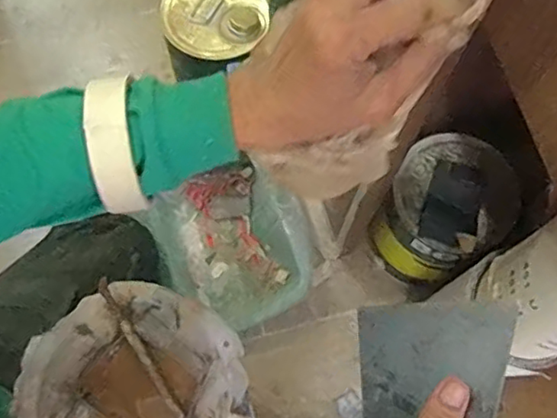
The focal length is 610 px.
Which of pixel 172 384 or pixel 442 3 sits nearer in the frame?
pixel 442 3

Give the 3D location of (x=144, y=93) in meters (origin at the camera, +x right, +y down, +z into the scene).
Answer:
(-0.081, -0.069, 0.371)

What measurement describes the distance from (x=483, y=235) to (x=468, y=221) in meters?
0.026

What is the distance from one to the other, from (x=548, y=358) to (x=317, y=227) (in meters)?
0.405

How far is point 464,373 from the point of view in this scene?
0.351 metres

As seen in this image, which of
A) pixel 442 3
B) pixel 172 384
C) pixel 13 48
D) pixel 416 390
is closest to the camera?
pixel 442 3

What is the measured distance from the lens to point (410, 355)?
1.240 feet

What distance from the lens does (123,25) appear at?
1102 millimetres

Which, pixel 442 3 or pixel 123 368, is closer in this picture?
pixel 442 3

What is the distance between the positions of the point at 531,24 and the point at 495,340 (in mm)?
184

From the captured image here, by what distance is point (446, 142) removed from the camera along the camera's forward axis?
805 mm

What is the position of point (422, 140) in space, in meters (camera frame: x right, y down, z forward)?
(0.190, -0.090, 0.809)

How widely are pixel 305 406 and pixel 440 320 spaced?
1.788 ft

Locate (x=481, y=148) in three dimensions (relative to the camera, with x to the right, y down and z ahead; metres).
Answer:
(0.264, -0.078, 0.794)

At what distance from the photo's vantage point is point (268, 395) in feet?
2.894

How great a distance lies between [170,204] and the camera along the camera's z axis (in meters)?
0.974

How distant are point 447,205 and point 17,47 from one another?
2.567 feet

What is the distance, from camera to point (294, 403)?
2.871ft

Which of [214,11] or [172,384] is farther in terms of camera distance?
[214,11]

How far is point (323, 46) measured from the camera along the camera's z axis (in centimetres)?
31.7

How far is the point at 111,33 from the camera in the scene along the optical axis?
109.9 cm

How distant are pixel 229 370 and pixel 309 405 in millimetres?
421

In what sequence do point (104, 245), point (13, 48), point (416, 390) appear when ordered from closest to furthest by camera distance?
1. point (416, 390)
2. point (104, 245)
3. point (13, 48)
